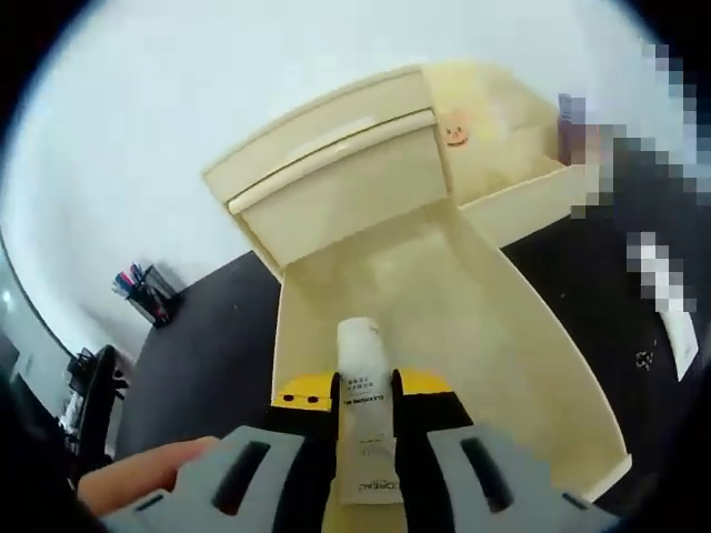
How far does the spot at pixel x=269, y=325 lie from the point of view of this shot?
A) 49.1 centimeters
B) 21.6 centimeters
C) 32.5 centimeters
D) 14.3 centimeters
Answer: B) 21.6 centimeters
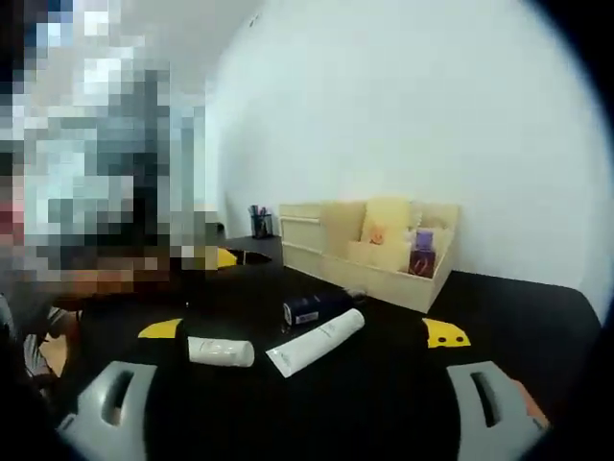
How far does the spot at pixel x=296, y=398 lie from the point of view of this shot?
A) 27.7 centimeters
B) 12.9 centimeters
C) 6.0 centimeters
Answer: B) 12.9 centimeters
